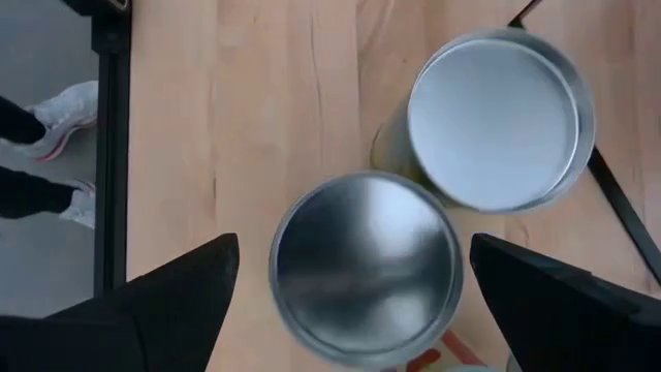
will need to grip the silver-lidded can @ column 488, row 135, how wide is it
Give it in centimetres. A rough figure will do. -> 7 cm, roughly.
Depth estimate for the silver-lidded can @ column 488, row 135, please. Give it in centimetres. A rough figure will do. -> Somewhere near 12 cm.
